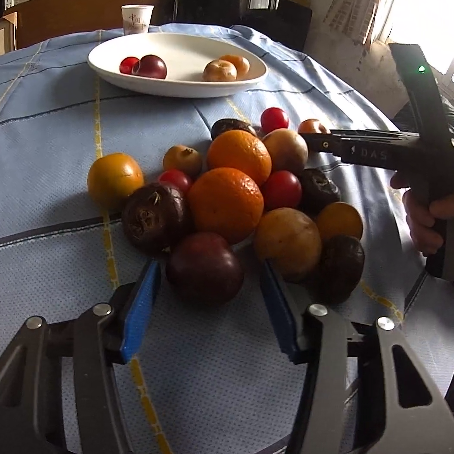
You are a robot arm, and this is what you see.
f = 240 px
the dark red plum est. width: 3.4 cm
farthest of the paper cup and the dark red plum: the paper cup
